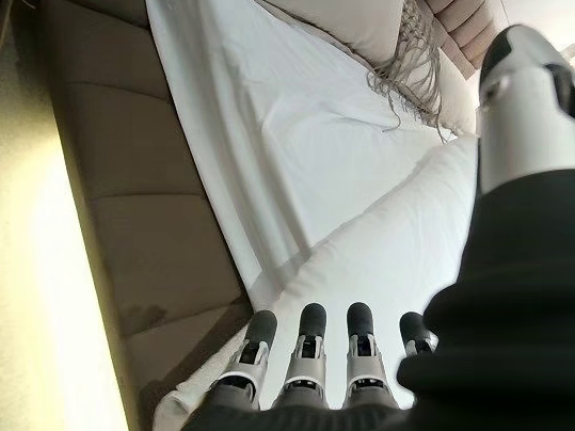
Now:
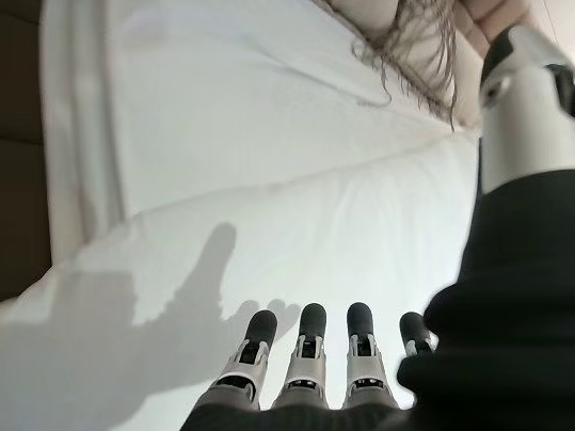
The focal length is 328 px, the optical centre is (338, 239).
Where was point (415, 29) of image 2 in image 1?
[412, 57]
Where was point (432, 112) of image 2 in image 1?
[424, 121]
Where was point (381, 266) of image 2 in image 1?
[448, 262]
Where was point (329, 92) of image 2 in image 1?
[366, 128]
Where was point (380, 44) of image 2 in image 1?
[385, 73]
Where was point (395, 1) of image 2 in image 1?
[396, 37]
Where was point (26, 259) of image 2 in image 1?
[218, 278]
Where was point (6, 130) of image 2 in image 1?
[177, 189]
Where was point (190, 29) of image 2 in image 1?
[291, 105]
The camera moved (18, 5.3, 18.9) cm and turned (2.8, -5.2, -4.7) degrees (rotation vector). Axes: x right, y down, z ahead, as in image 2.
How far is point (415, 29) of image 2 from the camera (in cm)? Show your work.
Match in image 1: (412, 57)
Lens distortion: small
Corrected for the turn = (412, 57) rotated by (-2.8, 5.2, 4.7) degrees = (456, 81)
Shift in y = 81 − 29 = 52 px
Pixels from centre = 81 − 239 = -158 px
Depth = (focal length × move down − pixels from centre × move ahead) ÷ shift = (328 × 5.3 − (-158) × 18.9) ÷ 52 = (1738.4 − (-2986.2)) ÷ 52 = 4724.6 ÷ 52 = 90.9 cm
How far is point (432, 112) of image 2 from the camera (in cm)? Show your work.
Match in image 1: (424, 121)
Lens distortion: small
Corrected for the turn = (424, 121) rotated by (-2.8, 5.2, 4.7) degrees = (464, 144)
Shift in x = 464 − 432 = 32 px
Pixels from centre = 464 − 338 = 126 px
Depth = (focal length × move right − pixels from centre × move ahead) ÷ shift = (328 × 18 − 126 × 18.9) ÷ 32 = (5904 − 2381.4) ÷ 32 = 3522.6 ÷ 32 = 110.1 cm
